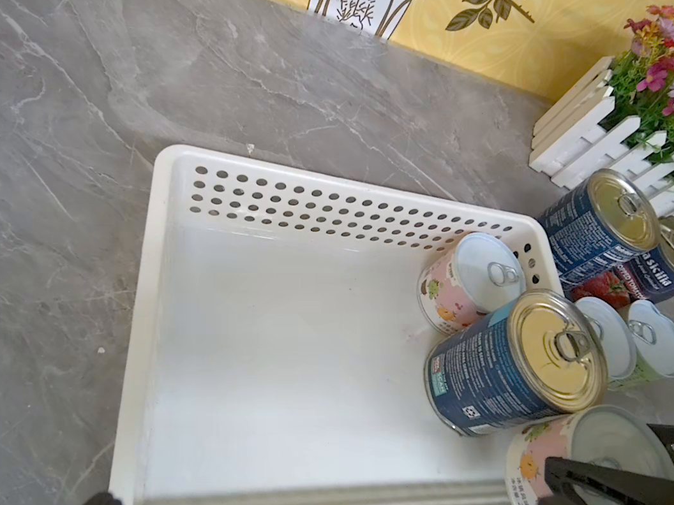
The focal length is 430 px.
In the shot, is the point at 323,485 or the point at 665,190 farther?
the point at 665,190

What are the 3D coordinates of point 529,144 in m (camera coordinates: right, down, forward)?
(0.269, -0.141, 0.622)

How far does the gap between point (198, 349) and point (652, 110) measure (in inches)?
21.09

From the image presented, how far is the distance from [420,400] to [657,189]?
1.399ft

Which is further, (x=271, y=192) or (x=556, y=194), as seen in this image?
(x=556, y=194)

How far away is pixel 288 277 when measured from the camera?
0.376 metres

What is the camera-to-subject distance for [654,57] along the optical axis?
475 millimetres

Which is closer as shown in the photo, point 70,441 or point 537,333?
point 70,441

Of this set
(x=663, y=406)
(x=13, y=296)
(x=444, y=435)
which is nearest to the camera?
(x=13, y=296)

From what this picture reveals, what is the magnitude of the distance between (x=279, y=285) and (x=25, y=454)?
0.207 m

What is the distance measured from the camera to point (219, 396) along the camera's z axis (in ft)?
1.017

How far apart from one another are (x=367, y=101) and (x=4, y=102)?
36.2 cm

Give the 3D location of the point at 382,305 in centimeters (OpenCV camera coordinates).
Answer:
(4.2, 4.7, 40.1)

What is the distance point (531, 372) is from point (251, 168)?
236 mm

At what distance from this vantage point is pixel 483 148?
0.575m

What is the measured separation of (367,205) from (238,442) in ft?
0.654

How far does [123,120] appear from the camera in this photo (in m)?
0.383

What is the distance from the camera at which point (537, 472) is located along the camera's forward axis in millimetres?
260

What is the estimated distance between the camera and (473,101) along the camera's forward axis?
2.018 ft

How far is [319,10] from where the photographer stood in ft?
1.911

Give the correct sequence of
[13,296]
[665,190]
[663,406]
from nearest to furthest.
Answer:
1. [13,296]
2. [663,406]
3. [665,190]

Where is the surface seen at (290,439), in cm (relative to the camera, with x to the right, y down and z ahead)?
(-3.6, 13.3, 31.7)

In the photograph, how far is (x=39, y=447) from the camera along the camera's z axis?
0.258 meters
